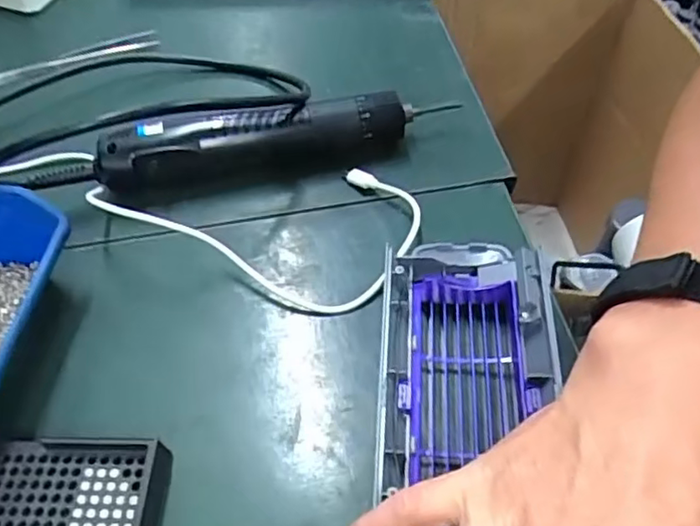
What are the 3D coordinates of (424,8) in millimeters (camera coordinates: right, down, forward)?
(63, -217, 525)

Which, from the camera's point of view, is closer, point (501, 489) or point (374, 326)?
point (501, 489)

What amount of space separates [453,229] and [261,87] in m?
0.198

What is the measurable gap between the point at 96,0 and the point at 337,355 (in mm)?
426

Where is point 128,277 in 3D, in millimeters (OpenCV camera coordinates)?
(-134, 9, 373)

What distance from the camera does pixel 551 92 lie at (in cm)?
114.4

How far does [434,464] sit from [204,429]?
11.6cm

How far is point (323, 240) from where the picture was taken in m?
0.379

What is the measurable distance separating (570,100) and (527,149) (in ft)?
0.417

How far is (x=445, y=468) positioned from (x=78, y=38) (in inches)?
19.65

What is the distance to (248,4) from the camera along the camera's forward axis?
0.547 m

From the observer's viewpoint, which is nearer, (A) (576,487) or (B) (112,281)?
(A) (576,487)

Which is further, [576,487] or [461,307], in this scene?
[461,307]

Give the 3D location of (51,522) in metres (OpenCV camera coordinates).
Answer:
(-0.132, 0.115, 0.273)

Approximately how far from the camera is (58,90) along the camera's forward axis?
0.448m

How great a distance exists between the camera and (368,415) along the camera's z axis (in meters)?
0.313

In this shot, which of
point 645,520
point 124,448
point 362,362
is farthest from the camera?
point 362,362

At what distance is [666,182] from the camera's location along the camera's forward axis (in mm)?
315

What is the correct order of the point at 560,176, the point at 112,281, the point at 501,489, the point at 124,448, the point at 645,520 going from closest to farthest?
the point at 645,520
the point at 501,489
the point at 124,448
the point at 112,281
the point at 560,176

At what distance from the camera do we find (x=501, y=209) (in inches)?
15.19

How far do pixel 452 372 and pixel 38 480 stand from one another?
8.17 inches

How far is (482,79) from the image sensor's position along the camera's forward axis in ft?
3.491

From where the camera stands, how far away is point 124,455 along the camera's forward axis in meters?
0.289
